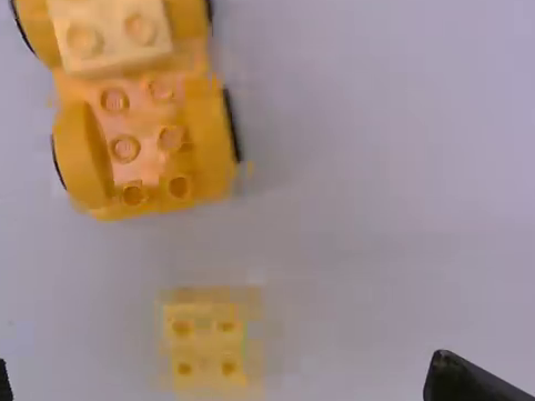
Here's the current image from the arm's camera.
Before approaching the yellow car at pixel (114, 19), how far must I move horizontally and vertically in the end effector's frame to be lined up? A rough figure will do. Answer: left by 1 inch and up by 3 inches
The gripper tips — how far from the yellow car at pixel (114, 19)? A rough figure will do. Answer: 4 inches
